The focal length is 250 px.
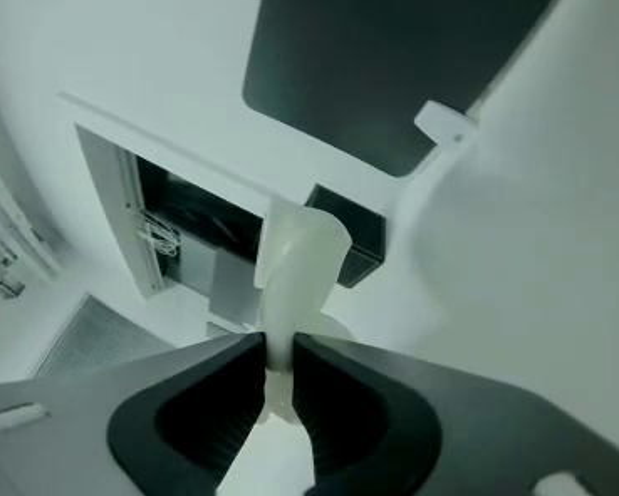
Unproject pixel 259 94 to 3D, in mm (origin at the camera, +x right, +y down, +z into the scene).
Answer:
(-56, -178, 255)

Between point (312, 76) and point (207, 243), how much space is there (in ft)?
4.560

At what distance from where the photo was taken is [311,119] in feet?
0.885

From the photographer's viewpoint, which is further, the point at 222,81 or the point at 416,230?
the point at 222,81

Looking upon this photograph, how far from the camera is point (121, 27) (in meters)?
0.371

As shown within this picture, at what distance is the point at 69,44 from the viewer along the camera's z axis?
0.402 meters

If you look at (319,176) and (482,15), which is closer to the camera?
(482,15)

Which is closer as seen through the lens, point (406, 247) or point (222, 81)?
point (406, 247)

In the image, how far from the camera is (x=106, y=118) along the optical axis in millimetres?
593

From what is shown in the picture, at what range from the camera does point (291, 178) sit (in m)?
0.648

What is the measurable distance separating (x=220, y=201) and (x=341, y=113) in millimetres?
1295

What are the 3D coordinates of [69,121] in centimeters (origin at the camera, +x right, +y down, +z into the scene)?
(-91.0, -44.8, 63.1)

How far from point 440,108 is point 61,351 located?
315.4 centimetres

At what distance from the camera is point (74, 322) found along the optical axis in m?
1.900

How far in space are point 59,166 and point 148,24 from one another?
110.0cm

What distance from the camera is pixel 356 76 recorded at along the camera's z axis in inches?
8.48

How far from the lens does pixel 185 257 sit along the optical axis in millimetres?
1913

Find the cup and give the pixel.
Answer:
(301,258)
